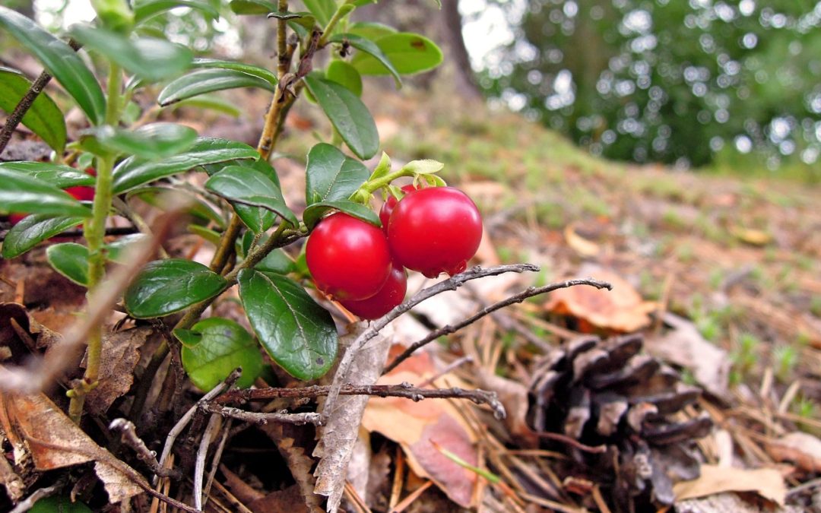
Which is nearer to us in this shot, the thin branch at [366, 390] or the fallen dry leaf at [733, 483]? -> the thin branch
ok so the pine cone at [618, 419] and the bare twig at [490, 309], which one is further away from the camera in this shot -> the pine cone
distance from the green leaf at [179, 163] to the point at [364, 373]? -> 3.6 cm
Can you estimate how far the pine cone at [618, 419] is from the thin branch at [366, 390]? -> 5.0 cm
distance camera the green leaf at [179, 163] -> 6.9 cm
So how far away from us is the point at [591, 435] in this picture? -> 11.2 cm
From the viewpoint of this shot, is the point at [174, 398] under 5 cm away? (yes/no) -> no
